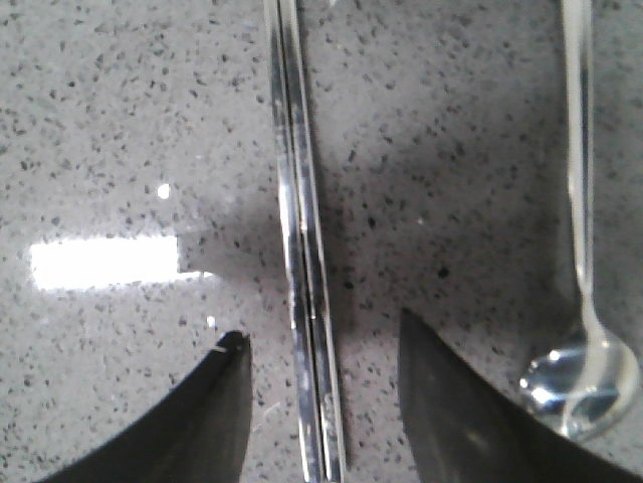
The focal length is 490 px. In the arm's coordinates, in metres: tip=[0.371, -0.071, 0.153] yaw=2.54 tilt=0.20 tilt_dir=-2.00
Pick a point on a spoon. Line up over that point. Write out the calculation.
Spoon: at (579, 386)
Spot straight below the gripper: (333, 311)
Gap right in the image ≈ 0.075 m
Gap up in the image ≈ -0.025 m
Image right, in the arm's axes = (cos(yaw), sin(yaw)) = (cos(2.54), sin(2.54)) = (-0.824, 0.566)
Image up, in the arm's axes = (-sin(yaw), cos(yaw)) = (-0.566, -0.824)
Move = gap right * image right + gap up * image up = 0.075 * (-0.824, 0.566) + (-0.025) * (-0.566, -0.824) = (-0.048, 0.063) m
New position = tip + move = (0.371, -0.071) + (-0.048, 0.063) = (0.323, -0.008) m
Length of the move = sqrt((-0.048)^2 + 0.063^2) = 0.079 m
Lined up before the move (within 0.02 m)? 0.079 >= 0.02, so no
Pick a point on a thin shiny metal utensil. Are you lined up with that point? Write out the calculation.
Thin shiny metal utensil: at (317, 386)
Spot straight below the gripper: (333, 311)
Gap right in the image ≈ -0.006 m
Gap up in the image ≈ -0.026 m
Image right, in the arm's axes = (cos(yaw), sin(yaw)) = (cos(2.54), sin(2.54)) = (-0.824, 0.566)
Image up, in the arm's axes = (-sin(yaw), cos(yaw)) = (-0.566, -0.824)
Move = gap right * image right + gap up * image up = -0.006 * (-0.824, 0.566) + (-0.026) * (-0.566, -0.824) = (0.020, 0.018) m
New position = tip + move = (0.371, -0.071) + (0.020, 0.018) = (0.391, -0.053) m
Length of the move = sqrt(0.020^2 + 0.018^2) = 0.027 m
Lined up (within 0.02 m)? 0.027 >= 0.02, so no
